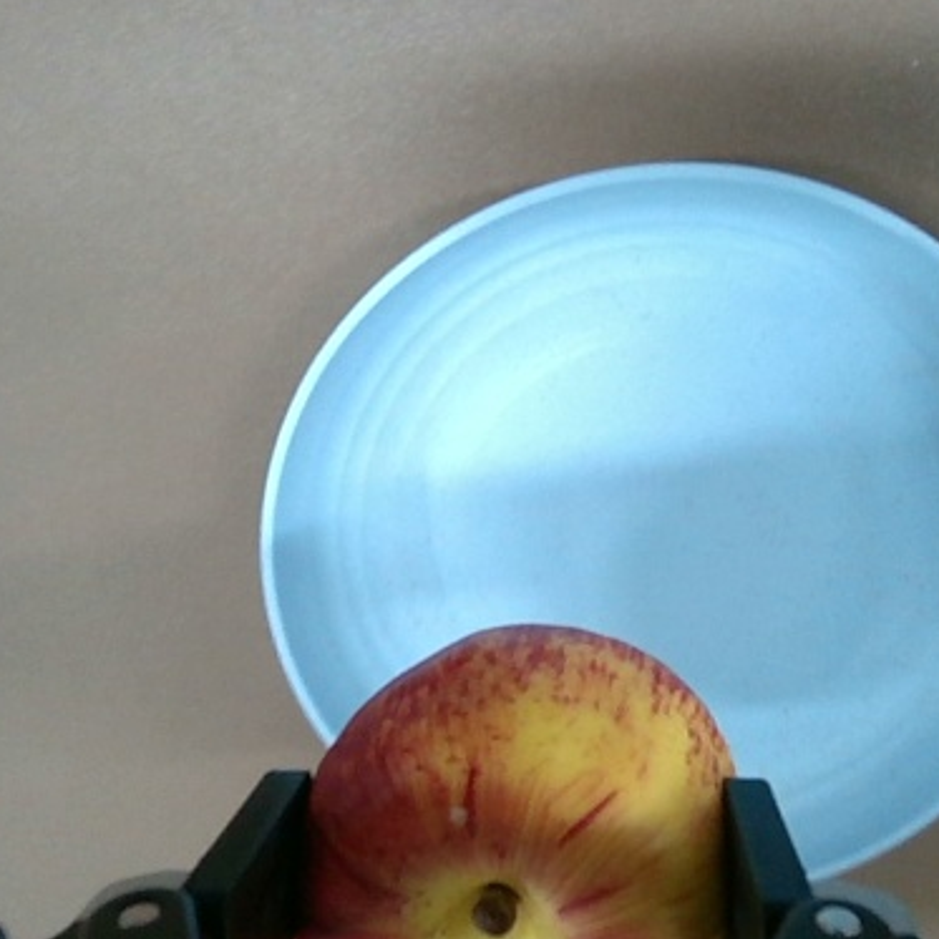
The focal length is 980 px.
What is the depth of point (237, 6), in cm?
22.0
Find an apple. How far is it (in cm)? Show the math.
Position in the image: (519, 779)
Edges: (310, 853), (721, 853)
Size in pixels = 721 - 310 = 411 px
Actual size ≈ 5.9 cm
Depth = focal length × actual size / size in pixels = 980 × 5.9 / 411 = 14.1 cm
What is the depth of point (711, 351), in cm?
23.9
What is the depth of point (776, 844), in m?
0.134
